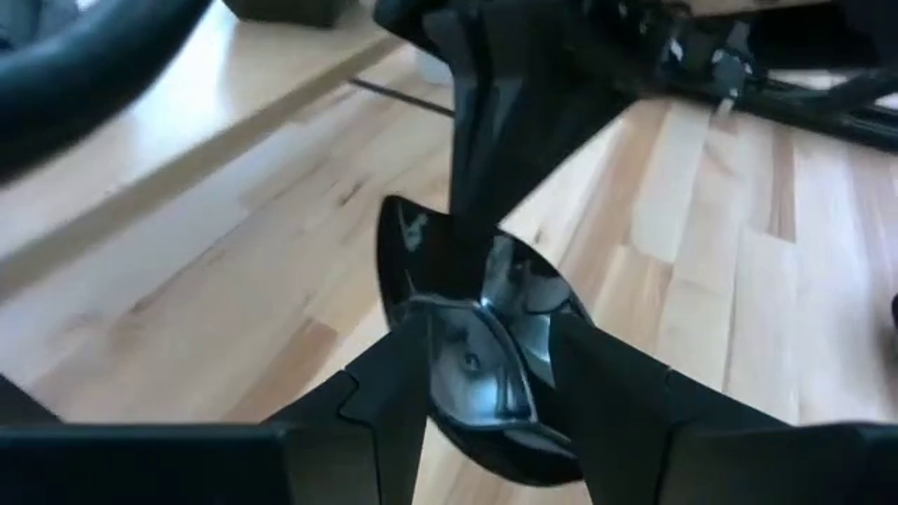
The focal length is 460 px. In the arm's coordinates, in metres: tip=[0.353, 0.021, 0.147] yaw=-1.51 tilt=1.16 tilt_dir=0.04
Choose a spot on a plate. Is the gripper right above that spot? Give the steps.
Plate: at (477, 351)
Going straight down, the gripper lands at: (485, 387)
Gap right in the picture ≈ -0.002 m
Gap up in the picture ≈ 0.012 m
Picture right, in the arm's axes = (cos(yaw), sin(yaw)) = (cos(-1.51), sin(-1.51)) = (0.061, -0.998)
Picture up, in the arm's axes = (-sin(yaw), cos(yaw)) = (0.998, 0.061)
Move = gap right × picture right + gap up × picture up = -0.002 × (0.061, -0.998) + 0.012 × (0.998, 0.061) = (0.012, 0.003) m
Target = tip + move = (0.353, 0.021) + (0.012, 0.003) = (0.365, 0.024) m
Distance to move = √(0.012² + 0.003²) = 0.012 m
Lined up (within 0.02 m)? 0.012 < 0.02, so yes
